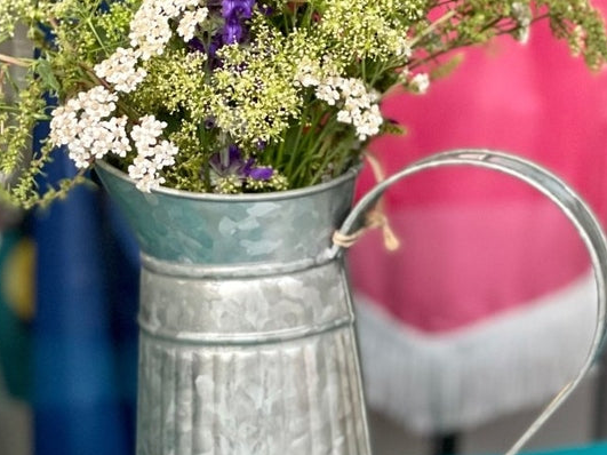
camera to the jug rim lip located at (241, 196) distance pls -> approximately 100.7cm
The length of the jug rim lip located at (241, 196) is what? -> approximately 11.4cm
